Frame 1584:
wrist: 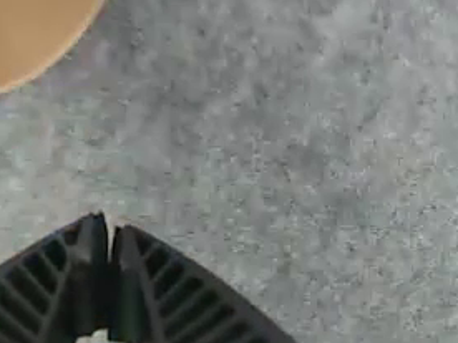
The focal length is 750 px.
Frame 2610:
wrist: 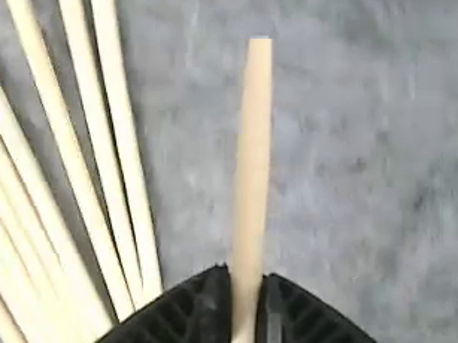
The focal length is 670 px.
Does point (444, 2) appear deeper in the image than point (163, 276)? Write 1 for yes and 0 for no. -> 0
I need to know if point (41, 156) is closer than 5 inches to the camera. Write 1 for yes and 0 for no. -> 0
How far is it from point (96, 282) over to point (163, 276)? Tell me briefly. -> A string stretched from point (96, 282) to point (163, 276) would measure 0.9 inches.
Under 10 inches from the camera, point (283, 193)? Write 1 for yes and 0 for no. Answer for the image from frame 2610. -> 1
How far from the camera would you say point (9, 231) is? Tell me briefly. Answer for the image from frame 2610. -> Seen from the camera, point (9, 231) lies at a depth of 8.6 inches.
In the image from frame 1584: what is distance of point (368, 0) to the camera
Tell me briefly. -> Along the camera's viewing axis, point (368, 0) is 9.7 inches out.
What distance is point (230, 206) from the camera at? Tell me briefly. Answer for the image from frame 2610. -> Point (230, 206) has a depth from the camera of 8.1 inches.
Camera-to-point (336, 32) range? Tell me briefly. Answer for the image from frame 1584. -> The distance between the lens and point (336, 32) is 9.8 inches.
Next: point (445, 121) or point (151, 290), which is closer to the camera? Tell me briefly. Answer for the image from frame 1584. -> Of point (445, 121) and point (151, 290), the one in front from the camera's view is point (151, 290).
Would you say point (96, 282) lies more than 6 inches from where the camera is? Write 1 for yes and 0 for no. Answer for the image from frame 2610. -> 1
